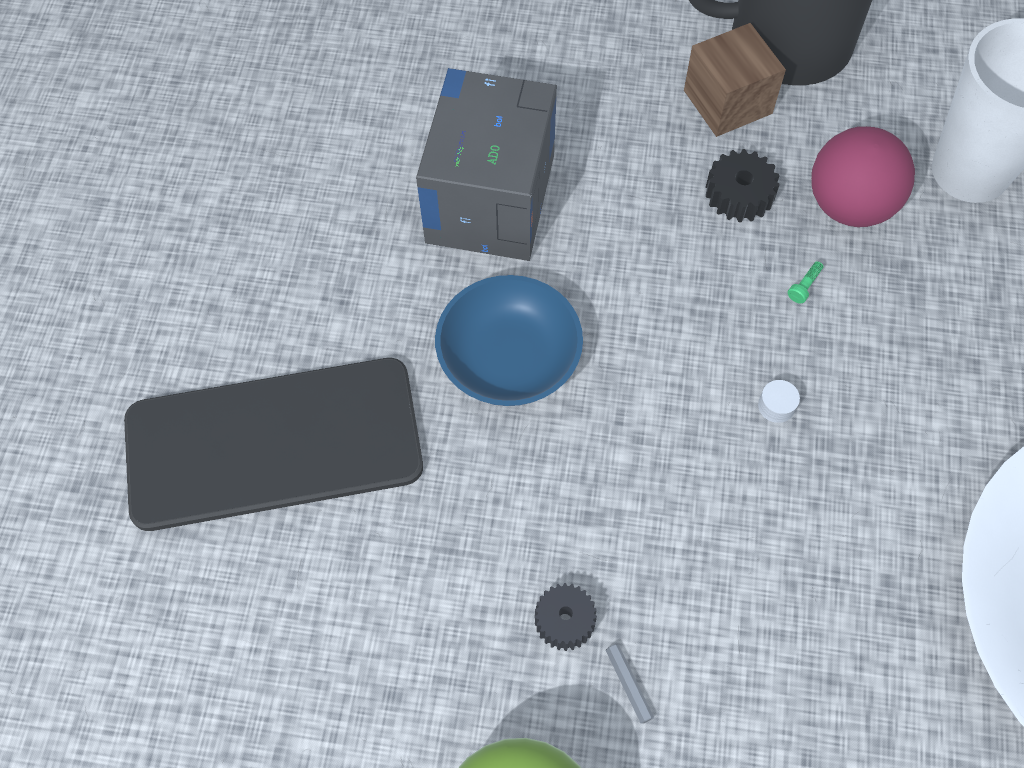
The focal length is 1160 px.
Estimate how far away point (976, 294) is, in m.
0.664
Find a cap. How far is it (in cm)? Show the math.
Pixel: (778, 401)
Edge pixels: (769, 420), (787, 382)
Apparent size = sqrt((787 - 769)**2 + (420 - 382)**2) = 42 px
Physical size ~ 2.3 cm
Depth = focal length * physical size / apparent size = 1160 * 2.3 / 42 = 63.5 cm
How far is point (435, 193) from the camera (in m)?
0.632
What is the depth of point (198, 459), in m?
0.614
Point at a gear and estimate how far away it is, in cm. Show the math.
Pixel: (742, 185)
Edge pixels: (708, 177), (776, 193)
Apparent size = sqrt((776 - 708)**2 + (193 - 177)**2) = 70 px
Physical size ~ 4.0 cm
Depth = focal length * physical size / apparent size = 1160 * 4.0 / 70 = 66.3 cm
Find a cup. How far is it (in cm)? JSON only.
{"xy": [984, 119], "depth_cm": 62.4}
